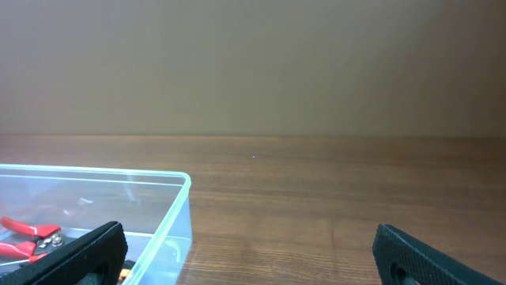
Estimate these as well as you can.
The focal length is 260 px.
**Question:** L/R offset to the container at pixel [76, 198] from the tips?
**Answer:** Left by 9.4 in

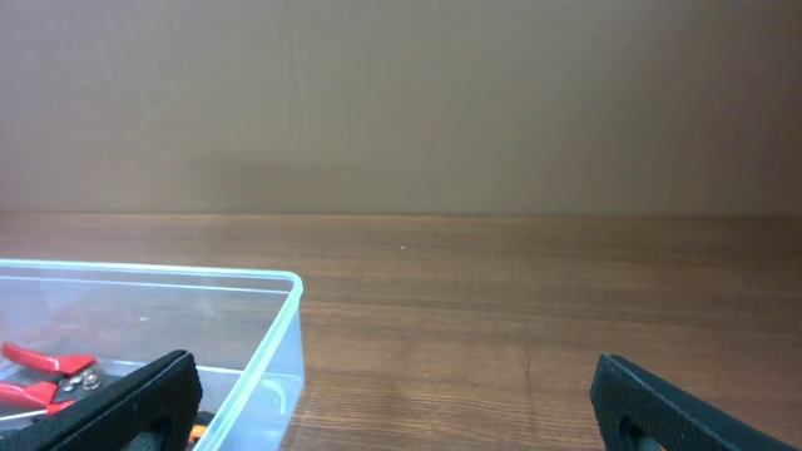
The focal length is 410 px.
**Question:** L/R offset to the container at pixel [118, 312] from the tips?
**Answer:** Left by 9.5 in

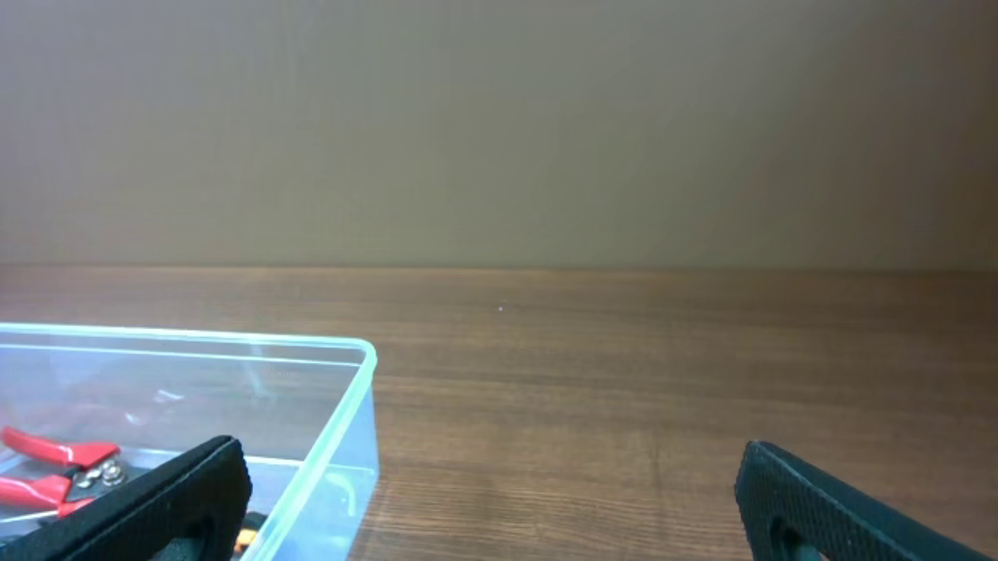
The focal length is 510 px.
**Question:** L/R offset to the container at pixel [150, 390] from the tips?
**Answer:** Left by 9.4 in

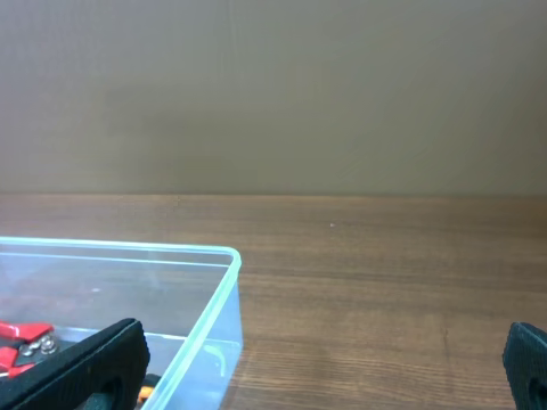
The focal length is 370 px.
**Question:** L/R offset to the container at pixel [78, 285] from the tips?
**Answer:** Left by 9.3 in

